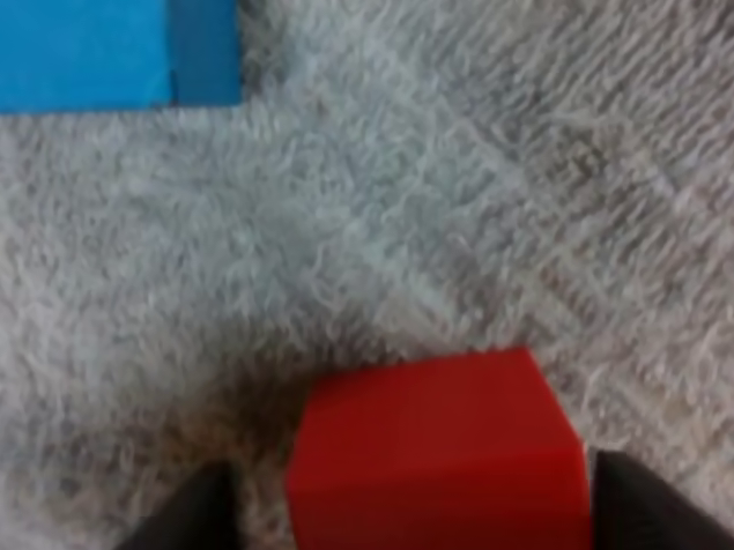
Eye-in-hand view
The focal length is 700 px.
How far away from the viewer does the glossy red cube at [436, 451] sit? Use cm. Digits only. 10
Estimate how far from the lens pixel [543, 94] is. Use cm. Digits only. 12
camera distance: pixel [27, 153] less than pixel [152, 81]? Nope
